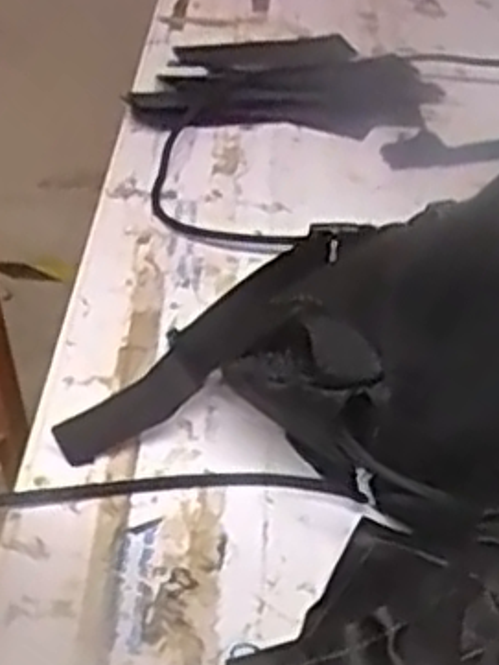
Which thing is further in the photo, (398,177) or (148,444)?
(398,177)

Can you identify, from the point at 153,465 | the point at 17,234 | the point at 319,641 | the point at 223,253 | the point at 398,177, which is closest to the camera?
the point at 319,641

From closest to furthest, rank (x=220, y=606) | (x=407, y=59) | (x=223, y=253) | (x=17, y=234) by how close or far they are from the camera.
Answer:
(x=220, y=606) < (x=223, y=253) < (x=407, y=59) < (x=17, y=234)

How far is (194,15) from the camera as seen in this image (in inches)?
39.63

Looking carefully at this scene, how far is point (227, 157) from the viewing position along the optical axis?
767 millimetres

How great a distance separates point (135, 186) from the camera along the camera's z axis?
0.722m

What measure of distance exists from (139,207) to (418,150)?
0.701 feet

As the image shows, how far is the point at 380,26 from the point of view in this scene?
3.296ft

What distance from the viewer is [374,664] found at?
37.8 cm

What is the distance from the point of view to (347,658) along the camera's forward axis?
378 millimetres

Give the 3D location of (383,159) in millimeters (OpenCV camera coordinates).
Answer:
(94, -121, 768)

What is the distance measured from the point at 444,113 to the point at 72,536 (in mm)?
521

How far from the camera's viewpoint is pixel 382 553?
433mm

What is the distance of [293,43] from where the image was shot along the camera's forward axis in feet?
3.082

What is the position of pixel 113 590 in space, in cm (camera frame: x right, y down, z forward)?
(-5.5, 10.3, 43.4)

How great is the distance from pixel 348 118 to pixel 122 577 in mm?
461

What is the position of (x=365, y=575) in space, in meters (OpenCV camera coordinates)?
(0.045, 0.094, 0.421)

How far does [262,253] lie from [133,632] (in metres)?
0.288

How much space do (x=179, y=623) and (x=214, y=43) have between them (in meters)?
0.648

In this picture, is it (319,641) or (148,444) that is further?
(148,444)

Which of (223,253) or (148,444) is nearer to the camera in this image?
(148,444)

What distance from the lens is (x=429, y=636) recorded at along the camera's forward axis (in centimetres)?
39.0

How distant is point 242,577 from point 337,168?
39.1 centimetres
